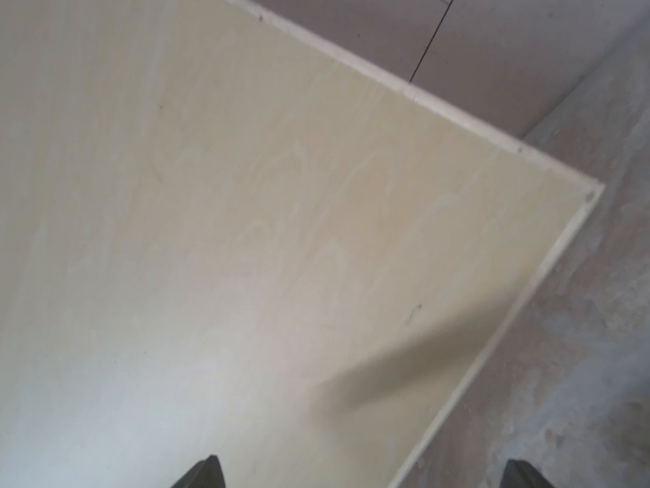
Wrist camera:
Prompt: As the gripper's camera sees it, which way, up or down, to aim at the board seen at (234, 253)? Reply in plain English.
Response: In the picture, up.

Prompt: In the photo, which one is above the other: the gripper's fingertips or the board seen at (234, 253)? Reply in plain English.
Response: The board seen at (234, 253) appears above the gripper's fingertips in the photo.

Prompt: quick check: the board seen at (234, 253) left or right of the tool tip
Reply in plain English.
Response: Left.

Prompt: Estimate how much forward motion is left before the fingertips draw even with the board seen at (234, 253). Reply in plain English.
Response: Around 62 mm forward.

